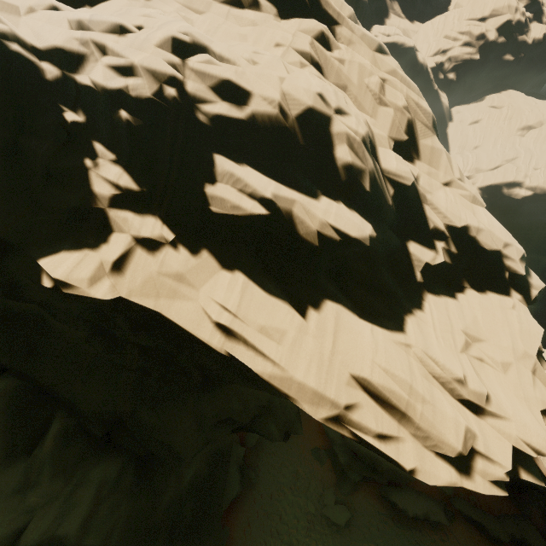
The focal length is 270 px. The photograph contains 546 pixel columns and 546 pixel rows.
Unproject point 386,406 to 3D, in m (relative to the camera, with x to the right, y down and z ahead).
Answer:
(3.39, 4.00, 8.18)

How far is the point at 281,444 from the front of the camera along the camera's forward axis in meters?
21.7

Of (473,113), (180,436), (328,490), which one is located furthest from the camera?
(473,113)

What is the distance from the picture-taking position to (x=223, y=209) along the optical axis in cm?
838

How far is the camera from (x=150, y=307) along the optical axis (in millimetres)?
8086

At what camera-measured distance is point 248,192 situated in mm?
8289

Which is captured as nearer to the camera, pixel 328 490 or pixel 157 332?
pixel 157 332

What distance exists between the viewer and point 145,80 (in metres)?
7.88

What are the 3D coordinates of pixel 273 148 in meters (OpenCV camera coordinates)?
(0.01, -4.05, 8.84)

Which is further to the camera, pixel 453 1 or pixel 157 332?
pixel 453 1

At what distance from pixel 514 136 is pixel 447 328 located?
56.9 meters

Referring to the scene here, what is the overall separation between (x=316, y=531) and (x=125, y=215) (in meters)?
21.2

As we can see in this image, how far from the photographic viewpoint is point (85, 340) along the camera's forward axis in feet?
32.0

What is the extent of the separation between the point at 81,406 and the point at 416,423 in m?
11.4

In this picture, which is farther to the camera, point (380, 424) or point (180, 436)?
point (180, 436)

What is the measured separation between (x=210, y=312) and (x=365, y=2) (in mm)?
66982

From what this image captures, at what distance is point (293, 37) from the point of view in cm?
1143

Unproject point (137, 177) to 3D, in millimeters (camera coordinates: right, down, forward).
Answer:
(-4338, -3052, 8758)

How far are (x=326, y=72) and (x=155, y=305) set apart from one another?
12062mm

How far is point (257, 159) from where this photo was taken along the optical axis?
29.2 ft

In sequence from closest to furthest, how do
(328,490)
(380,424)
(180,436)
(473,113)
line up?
(380,424)
(180,436)
(328,490)
(473,113)

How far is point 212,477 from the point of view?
13359 millimetres

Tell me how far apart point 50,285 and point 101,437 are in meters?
6.97
